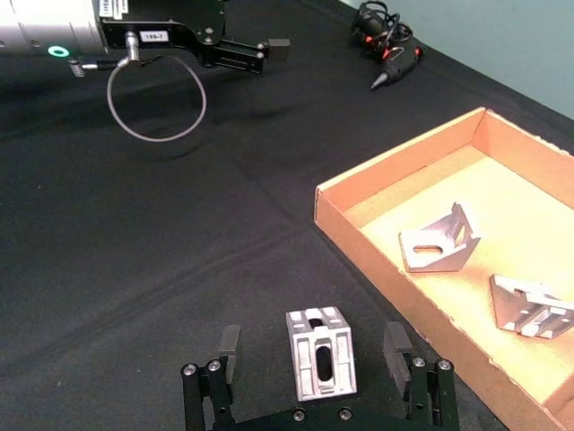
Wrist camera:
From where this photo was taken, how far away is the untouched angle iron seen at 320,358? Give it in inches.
8.0 in
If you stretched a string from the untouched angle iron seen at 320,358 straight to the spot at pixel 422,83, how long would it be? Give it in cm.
37.6 cm
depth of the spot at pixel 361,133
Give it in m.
0.375 m
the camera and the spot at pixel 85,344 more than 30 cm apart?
No
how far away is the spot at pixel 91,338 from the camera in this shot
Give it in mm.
229 mm
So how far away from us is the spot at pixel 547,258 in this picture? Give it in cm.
27.0 cm
